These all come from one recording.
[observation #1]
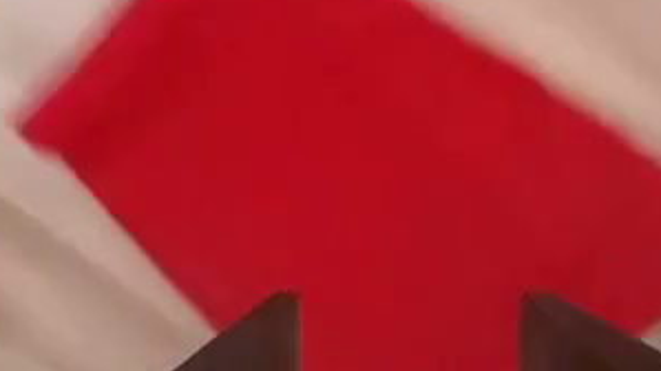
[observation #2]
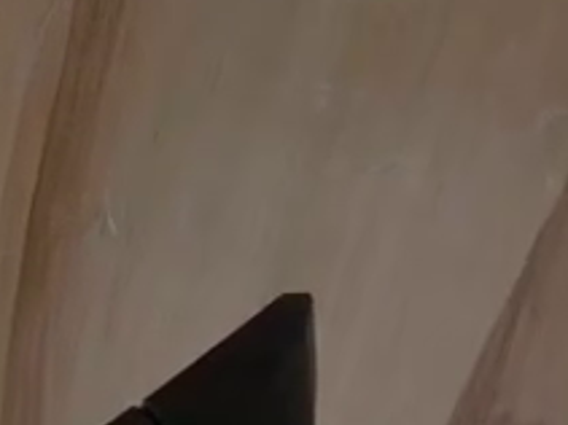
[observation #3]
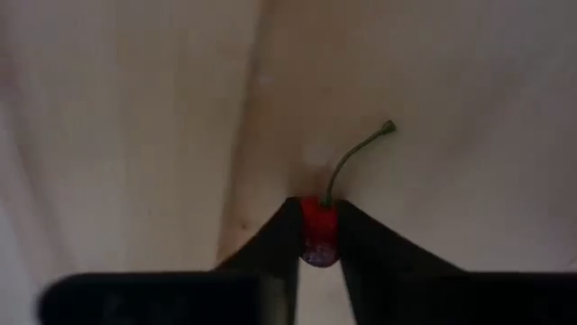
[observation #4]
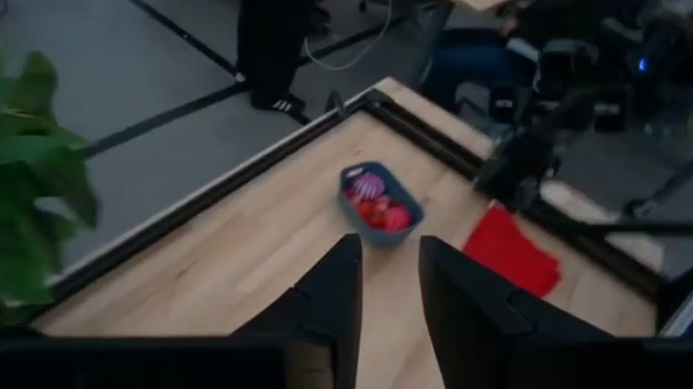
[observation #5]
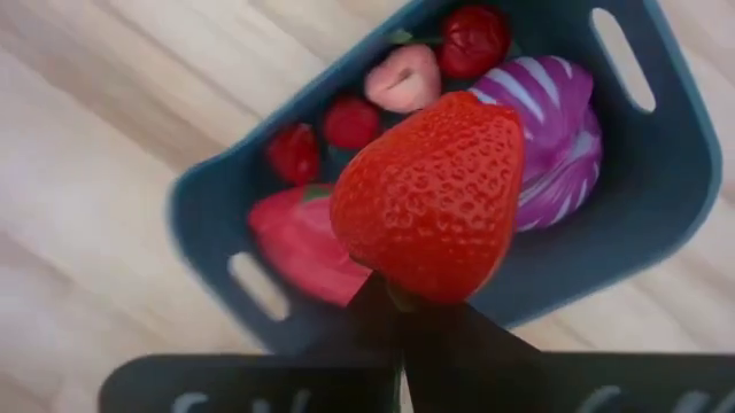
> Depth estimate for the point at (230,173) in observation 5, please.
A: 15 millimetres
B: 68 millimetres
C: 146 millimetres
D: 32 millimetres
C
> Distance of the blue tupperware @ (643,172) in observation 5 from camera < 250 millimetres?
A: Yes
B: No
A
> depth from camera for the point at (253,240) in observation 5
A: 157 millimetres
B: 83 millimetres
A
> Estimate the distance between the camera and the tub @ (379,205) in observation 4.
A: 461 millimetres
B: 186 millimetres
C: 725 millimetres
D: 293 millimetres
C
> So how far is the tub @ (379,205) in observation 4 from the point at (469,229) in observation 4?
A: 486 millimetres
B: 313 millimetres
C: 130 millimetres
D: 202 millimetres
D
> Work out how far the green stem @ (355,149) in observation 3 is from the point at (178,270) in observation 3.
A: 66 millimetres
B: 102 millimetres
B
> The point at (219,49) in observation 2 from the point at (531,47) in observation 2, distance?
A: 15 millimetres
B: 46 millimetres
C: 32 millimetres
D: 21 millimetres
B
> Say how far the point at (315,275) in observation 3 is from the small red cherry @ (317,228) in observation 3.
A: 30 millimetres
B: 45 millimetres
B
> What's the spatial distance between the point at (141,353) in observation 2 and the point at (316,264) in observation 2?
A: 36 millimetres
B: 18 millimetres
A
